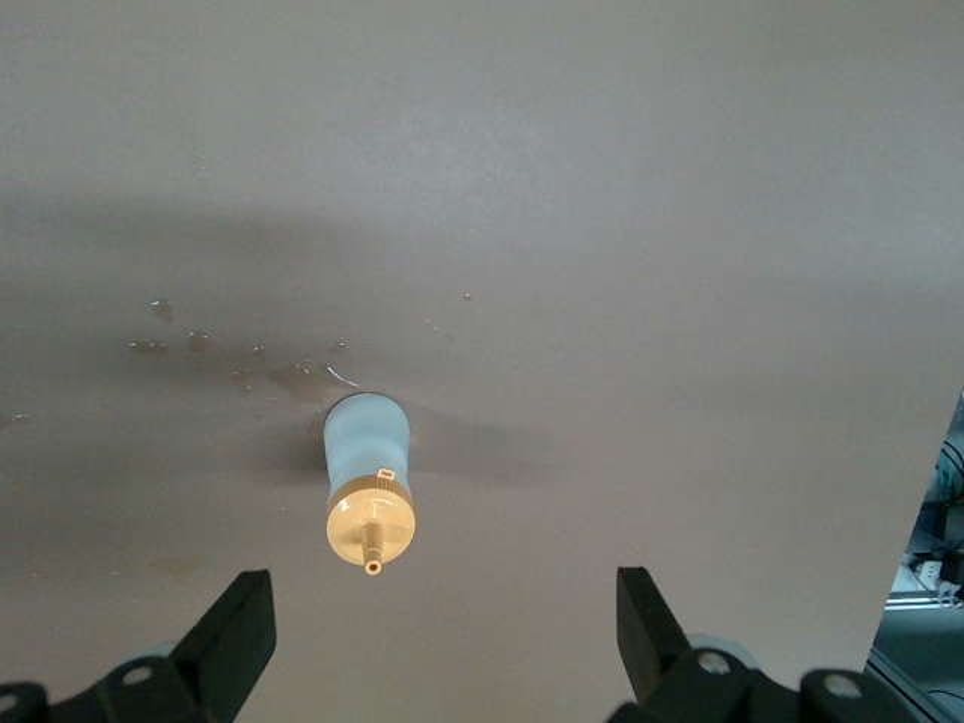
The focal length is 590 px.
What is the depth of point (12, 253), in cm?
41.2
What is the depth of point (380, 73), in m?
0.431
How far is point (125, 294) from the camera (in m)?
0.434
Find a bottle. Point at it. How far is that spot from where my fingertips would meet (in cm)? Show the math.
Where the fingertips would meet: at (447, 576), depth ≈ 16.4 cm
Bottle: at (366, 428), depth ≈ 44.1 cm
Forward = object depth − fingertip depth = 44.1 − 16.4 = 27.7 cm
Right of the fingertips ≈ -7.9 cm
Down from the fingertips ≈ -1.1 cm
Distance = √(forward² + right² + down²) = √(27.7² + (-7.9)² + (-1.1)²) = 28.8 cm
